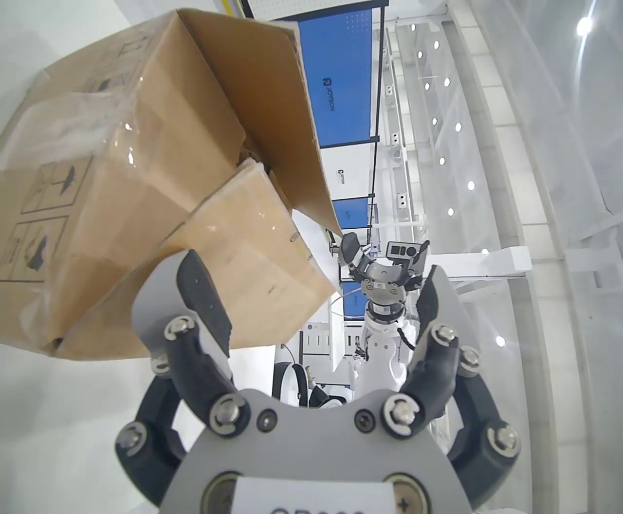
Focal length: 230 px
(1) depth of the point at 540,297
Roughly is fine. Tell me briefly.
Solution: Roughly 19 ft.
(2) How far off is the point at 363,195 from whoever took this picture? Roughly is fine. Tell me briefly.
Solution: 14 ft from the camera.
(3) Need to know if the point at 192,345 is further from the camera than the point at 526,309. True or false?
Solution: False
